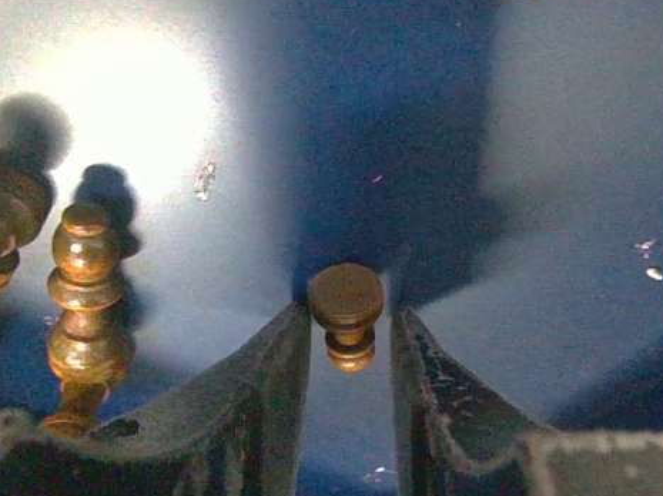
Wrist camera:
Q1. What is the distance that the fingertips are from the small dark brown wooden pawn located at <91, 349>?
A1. 6 cm

